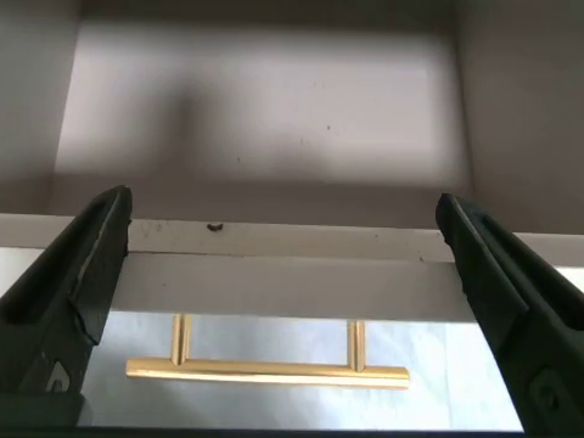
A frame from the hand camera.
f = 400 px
Prompt: Work out how far point (461, 142) is from the camera's viewpoint.
Response: About 12.1 inches.

Prompt: What's the depth of point (389, 52) in this frame?
Response: That's 13.0 inches.

Prompt: Give the depth of point (425, 37) relative to the camera.
Response: Its depth is about 13.2 inches.

Prompt: the depth at point (337, 77)?
Response: 12.6 inches, roughly.

